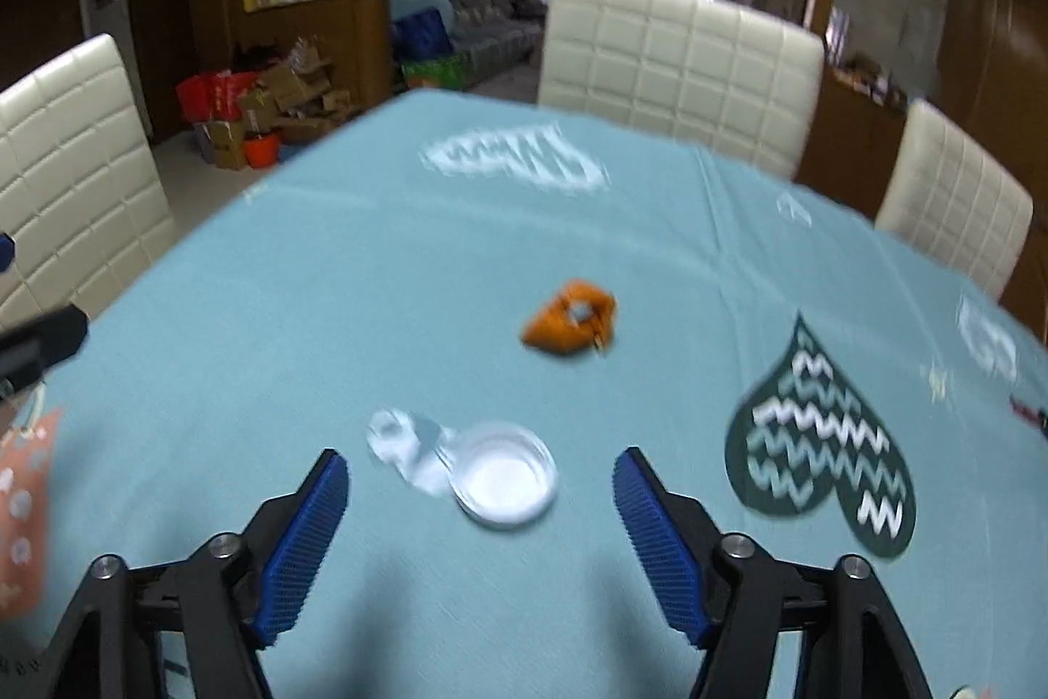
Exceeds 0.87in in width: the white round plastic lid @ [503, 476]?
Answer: Yep
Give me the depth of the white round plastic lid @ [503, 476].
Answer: Around 17.3cm
